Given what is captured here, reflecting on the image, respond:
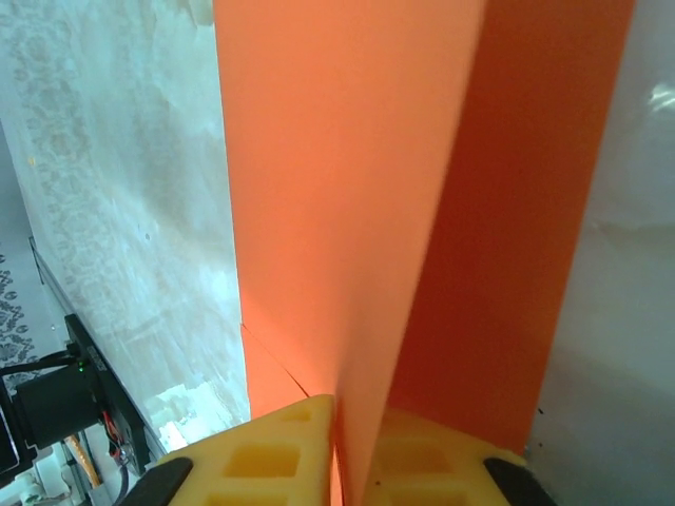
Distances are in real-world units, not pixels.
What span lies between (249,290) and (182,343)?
86 mm

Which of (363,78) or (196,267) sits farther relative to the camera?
(196,267)

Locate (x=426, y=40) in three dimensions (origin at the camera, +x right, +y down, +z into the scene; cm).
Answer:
(1.4, -3.3, 6.3)

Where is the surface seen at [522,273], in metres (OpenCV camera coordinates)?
(0.029, 0.003, 0.065)

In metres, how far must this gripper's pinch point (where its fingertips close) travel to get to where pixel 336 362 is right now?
0.012

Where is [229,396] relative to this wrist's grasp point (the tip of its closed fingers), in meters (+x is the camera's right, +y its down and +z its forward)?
(-0.046, 0.023, 0.078)

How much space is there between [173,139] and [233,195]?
0.137 feet

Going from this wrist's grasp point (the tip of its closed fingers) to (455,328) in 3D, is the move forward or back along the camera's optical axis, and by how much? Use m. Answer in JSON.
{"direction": "back", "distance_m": 0.019}

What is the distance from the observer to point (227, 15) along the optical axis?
4.02 inches

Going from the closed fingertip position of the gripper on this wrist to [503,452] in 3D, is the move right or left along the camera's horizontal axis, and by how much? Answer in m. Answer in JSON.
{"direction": "right", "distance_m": 0.025}

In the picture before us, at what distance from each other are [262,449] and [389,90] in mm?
65

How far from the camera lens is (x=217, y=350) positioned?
0.167 metres

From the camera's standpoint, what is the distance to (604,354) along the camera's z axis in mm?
60

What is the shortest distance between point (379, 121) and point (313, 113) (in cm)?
1.9

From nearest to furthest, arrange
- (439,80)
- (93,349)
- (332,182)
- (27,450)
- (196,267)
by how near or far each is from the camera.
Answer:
(439,80)
(332,182)
(196,267)
(27,450)
(93,349)

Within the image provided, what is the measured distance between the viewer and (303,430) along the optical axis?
72 mm

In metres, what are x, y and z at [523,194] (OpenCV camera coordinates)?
(0.028, -0.009, 0.061)

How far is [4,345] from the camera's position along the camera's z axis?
61.6 centimetres

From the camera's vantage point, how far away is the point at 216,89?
116mm

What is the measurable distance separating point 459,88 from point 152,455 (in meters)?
0.374

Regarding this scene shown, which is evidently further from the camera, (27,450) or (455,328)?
(27,450)

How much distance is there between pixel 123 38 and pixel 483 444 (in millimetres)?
175

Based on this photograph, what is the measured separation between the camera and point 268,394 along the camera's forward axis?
14.0 cm

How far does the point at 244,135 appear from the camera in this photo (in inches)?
4.33

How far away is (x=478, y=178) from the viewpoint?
6.4 centimetres

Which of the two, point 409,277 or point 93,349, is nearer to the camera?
point 409,277

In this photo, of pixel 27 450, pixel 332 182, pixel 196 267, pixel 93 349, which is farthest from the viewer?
pixel 93 349
